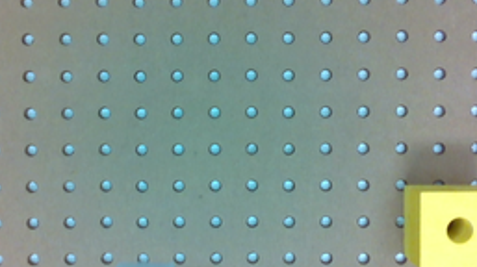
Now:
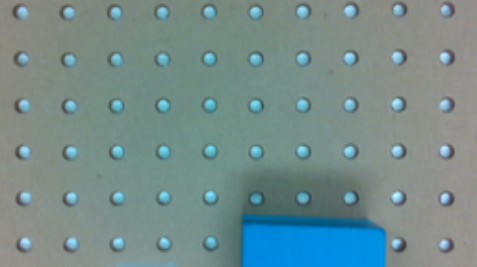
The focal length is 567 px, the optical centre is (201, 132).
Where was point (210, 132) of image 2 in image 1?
[107, 244]
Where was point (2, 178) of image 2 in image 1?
out of view
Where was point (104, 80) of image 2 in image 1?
[23, 204]
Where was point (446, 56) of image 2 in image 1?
[289, 184]
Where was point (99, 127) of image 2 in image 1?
[19, 240]
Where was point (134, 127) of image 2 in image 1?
[47, 240]
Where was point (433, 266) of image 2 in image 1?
out of view
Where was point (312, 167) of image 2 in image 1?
out of view
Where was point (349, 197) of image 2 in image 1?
out of view
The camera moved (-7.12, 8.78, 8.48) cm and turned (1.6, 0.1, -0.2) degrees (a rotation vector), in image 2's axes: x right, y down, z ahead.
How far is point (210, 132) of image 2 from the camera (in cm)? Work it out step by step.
In image 1: (107, 244)
Lens distortion: small
Corrected for the turn = (107, 244) rotated by (-1.6, -0.1, 0.2) degrees = (105, 260)
Disparity in y = 260 − 132 = 128 px
Pixels from centre = 260 − 132 = 128 px
Depth = (focal length × move down − pixels from centre × move ahead) / disparity = (567 × 8.78 − 128 × 8.48) / 128 = (4978.26 − 1085.44) / 128 = 3892.82 / 128 = 30.4 cm
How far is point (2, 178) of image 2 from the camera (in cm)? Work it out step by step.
In image 1: out of view, so can't triangulate
Estimated depth ≈ 31.0 cm
